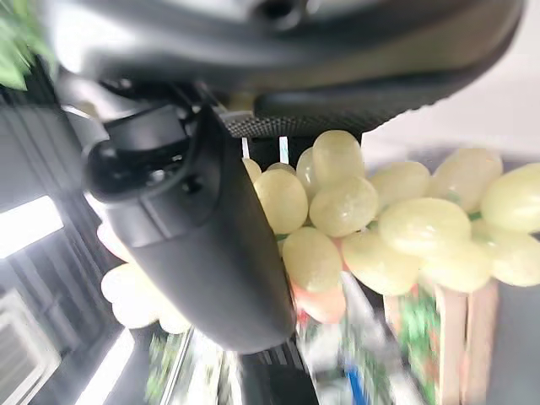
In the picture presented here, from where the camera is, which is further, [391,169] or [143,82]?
[391,169]

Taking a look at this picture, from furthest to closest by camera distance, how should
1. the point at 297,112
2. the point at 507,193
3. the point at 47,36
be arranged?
the point at 507,193
the point at 297,112
the point at 47,36

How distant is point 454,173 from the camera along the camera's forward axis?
111mm

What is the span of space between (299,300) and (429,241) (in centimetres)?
5.7

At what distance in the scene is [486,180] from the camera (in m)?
0.109

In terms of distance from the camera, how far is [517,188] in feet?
0.317

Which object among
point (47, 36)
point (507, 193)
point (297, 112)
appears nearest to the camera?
point (47, 36)

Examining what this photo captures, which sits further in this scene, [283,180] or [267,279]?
[283,180]

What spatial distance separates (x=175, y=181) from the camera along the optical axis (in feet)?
0.176

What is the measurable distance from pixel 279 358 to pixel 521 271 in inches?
5.37

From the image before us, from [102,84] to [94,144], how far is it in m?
0.016

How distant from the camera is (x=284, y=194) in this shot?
112 millimetres

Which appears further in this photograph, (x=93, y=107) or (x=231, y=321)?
(x=231, y=321)

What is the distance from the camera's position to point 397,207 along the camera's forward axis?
10.5cm

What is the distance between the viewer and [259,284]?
0.076 meters

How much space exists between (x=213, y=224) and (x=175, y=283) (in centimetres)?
1.9

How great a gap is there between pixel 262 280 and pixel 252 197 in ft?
0.086

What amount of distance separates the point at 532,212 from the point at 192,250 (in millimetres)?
120

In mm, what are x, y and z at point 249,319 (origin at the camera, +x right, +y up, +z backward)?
(-6, -35, -80)

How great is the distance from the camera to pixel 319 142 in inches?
4.21

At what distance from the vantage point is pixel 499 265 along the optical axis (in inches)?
3.89

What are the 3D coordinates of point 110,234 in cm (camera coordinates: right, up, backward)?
(-7.5, -1.2, -11.9)

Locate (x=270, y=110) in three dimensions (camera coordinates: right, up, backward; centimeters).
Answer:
(0.0, 2.6, -6.5)
